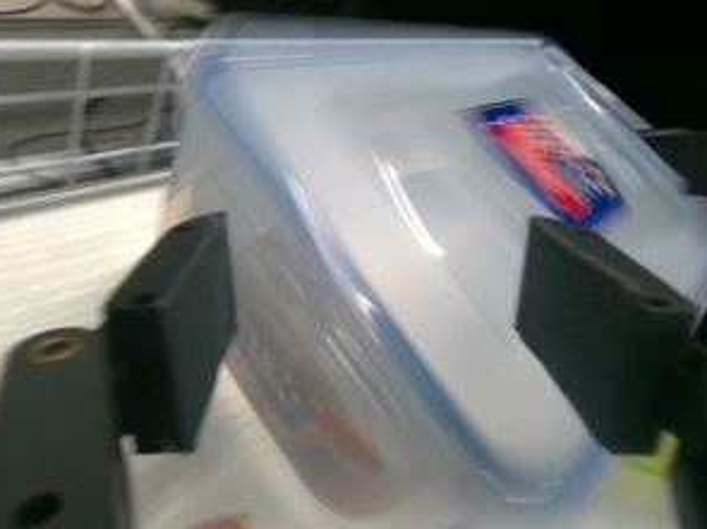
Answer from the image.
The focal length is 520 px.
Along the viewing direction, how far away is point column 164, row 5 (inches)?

76.4 inches

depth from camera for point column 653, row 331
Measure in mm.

76 millimeters

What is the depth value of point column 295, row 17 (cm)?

171.4 centimeters

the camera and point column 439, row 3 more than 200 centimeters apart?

No

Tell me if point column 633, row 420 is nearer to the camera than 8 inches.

Yes

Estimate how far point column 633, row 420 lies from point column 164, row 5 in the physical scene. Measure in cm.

224.3 centimeters

